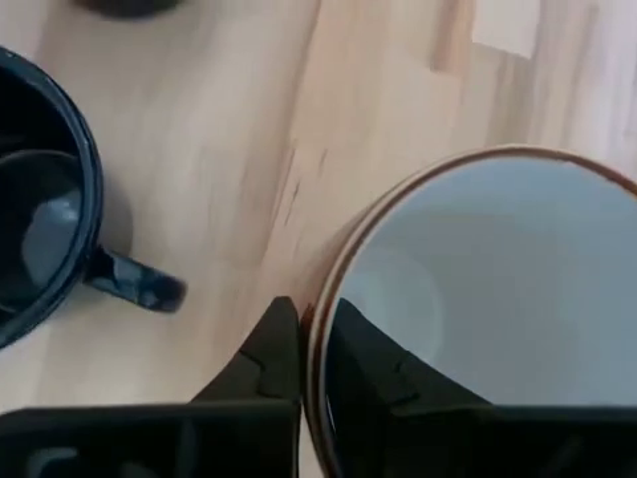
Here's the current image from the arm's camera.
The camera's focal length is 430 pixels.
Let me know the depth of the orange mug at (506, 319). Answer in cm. 13.5
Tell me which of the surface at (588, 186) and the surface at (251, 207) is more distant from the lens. surface at (251, 207)
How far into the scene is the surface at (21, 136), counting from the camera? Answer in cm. 18.5
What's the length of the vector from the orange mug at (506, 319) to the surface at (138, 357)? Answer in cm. 16.5
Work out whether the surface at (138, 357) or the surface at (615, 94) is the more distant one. surface at (615, 94)
